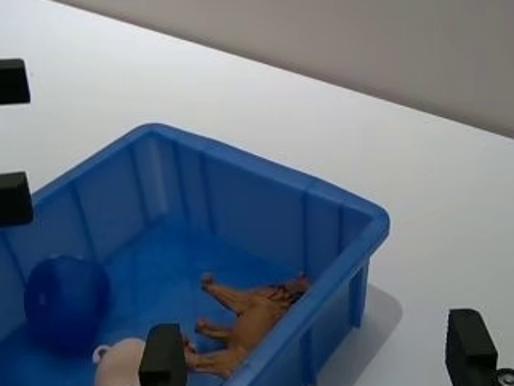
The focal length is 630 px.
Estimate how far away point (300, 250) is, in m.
0.375
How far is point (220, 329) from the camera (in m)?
0.338
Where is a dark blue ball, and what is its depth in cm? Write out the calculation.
Position in the image: (68, 301)
Endpoints: (57, 355), (73, 257)
Apparent size = √((73 − 57)² + (355 − 257)²) = 99 px
Real size ≈ 5.6 cm
Distance = focal length × real size ÷ apparent size = 630 × 5.6 ÷ 99 = 35.6 cm
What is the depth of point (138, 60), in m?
0.639
